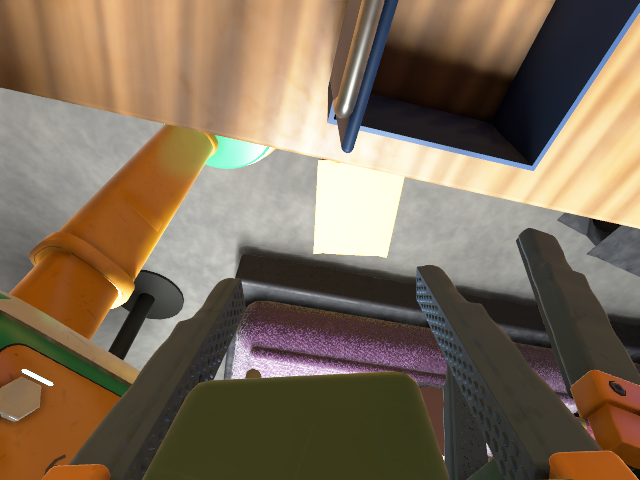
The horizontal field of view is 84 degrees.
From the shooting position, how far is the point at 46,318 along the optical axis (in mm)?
323

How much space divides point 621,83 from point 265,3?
351mm

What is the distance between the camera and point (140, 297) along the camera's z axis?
1772 millimetres

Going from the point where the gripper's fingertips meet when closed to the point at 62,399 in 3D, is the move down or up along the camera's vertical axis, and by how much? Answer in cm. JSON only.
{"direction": "down", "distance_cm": 11.1}

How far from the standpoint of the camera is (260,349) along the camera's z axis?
1.341 m

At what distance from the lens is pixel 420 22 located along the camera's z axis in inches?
12.70

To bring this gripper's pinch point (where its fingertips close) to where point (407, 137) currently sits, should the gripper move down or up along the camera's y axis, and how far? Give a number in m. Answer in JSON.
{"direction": "up", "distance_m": 0.105}

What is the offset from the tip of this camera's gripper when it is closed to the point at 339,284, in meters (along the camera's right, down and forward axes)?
(0.081, 0.173, 1.394)

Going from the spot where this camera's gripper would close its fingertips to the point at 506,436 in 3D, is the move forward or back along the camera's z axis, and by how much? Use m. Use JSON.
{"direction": "back", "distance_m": 0.088}

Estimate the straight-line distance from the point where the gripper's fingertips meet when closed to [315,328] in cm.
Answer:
128.9

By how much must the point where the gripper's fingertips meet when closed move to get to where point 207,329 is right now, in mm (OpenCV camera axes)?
(-43, 9, -43)

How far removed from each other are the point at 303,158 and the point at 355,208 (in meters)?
0.284

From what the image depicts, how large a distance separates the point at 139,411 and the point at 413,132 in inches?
10.87

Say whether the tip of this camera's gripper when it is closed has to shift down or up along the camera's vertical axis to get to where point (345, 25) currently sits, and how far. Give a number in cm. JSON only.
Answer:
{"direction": "up", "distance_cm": 15.6}

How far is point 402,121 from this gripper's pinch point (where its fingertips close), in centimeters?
20.6

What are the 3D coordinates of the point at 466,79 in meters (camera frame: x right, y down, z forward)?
(0.145, -0.158, 0.351)

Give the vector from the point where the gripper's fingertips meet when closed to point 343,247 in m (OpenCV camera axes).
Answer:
(0.087, 0.006, 1.213)

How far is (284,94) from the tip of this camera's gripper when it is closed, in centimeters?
26.4

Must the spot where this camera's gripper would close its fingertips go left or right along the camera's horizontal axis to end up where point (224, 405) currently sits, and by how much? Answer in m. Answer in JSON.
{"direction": "left", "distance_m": 0.016}

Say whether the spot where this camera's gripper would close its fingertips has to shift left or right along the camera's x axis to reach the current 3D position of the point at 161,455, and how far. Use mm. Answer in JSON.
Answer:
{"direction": "left", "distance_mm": 21}
